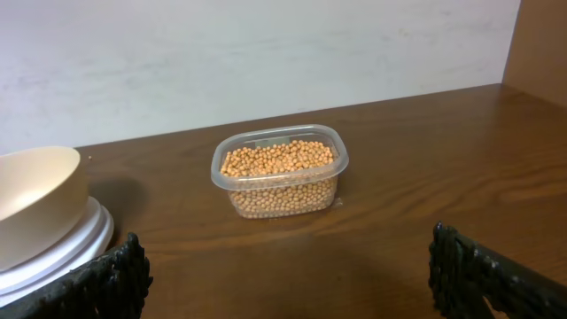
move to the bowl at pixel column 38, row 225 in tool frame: left by 23.0 centimetres; down by 9.9 centimetres; forward by 14.4 centimetres
